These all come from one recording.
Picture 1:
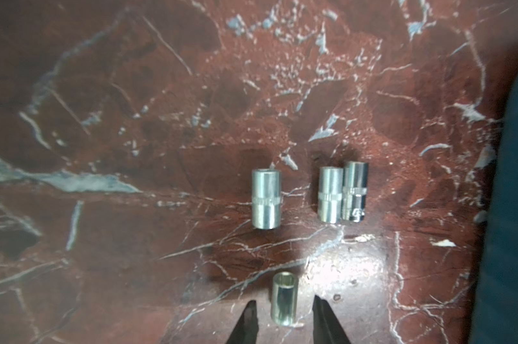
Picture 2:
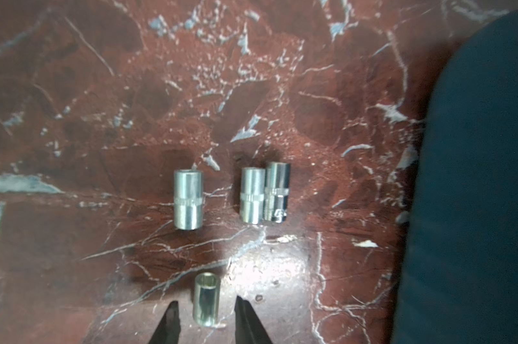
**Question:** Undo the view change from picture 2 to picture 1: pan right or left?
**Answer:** Right.

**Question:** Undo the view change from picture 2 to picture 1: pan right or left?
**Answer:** Right.

